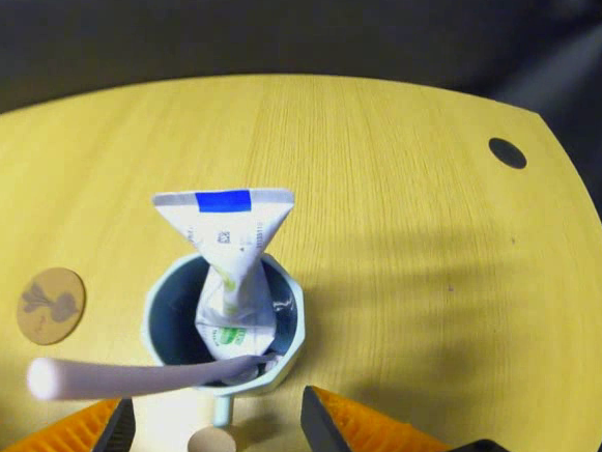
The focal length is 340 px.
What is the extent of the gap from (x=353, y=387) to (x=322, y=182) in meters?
0.200

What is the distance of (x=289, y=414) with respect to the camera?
19.1 cm

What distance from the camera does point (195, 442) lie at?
10.2 cm

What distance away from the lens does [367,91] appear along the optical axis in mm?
412

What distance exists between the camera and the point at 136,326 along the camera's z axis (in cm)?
22.3

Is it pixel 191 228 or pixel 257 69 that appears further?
pixel 257 69

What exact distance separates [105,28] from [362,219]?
17.63 inches

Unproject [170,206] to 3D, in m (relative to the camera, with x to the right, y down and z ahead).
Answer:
(-0.045, -0.008, 0.109)

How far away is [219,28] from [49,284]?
41.2cm

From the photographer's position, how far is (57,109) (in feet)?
1.397

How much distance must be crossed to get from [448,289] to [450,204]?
9.7 cm

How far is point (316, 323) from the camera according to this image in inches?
9.07

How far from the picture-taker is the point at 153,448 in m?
0.167

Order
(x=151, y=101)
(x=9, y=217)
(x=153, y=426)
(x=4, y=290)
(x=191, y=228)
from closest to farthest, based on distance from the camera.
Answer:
(x=191, y=228)
(x=153, y=426)
(x=4, y=290)
(x=9, y=217)
(x=151, y=101)

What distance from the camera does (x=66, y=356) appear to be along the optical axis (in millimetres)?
201

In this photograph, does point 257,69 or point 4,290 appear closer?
point 4,290

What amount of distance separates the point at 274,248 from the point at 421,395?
6.86 inches

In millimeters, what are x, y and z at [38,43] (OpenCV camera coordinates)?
(-370, -352, 322)

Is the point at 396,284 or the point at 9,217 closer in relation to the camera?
the point at 396,284

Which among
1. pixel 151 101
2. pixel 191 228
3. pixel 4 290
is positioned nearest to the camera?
pixel 191 228

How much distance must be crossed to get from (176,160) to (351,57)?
29.3 centimetres

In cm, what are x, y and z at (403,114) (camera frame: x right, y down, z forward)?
(13.5, -15.6, 38.3)

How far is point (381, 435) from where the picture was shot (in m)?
0.096
